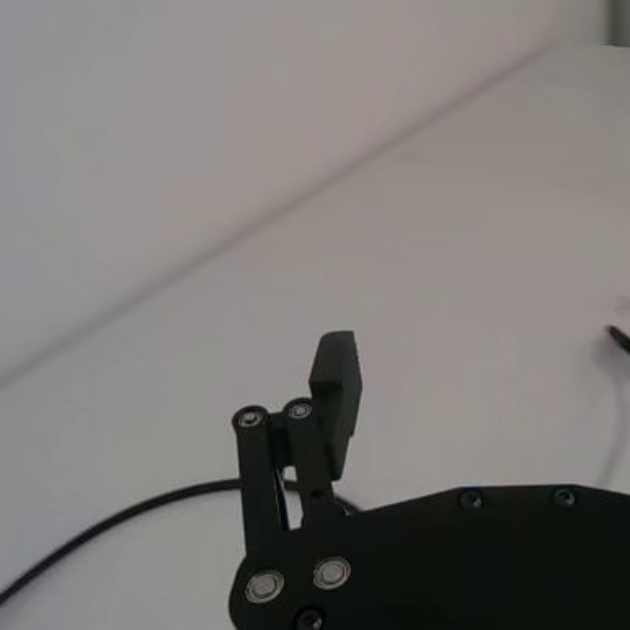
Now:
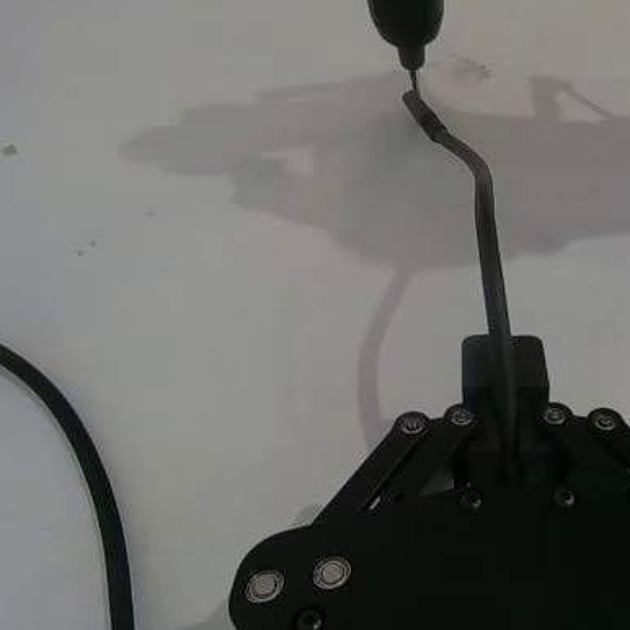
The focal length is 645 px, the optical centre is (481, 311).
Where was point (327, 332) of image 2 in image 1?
hidden
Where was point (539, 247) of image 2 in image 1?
out of view
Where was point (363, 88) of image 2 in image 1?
[579, 338]
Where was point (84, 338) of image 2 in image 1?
hidden
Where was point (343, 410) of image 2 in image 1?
hidden
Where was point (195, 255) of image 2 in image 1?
[475, 461]
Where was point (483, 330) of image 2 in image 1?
out of view
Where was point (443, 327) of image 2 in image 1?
out of view
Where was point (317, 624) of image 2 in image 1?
on the gripper
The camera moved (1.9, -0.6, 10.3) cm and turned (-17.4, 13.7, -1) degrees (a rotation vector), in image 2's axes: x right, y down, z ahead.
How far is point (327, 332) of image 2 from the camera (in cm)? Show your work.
Match in image 1: hidden, so can't triangulate
Estimated depth ~ 21.7 cm
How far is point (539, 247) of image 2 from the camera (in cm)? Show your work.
Match in image 1: out of view, so can't triangulate
Estimated depth ~ 24.2 cm
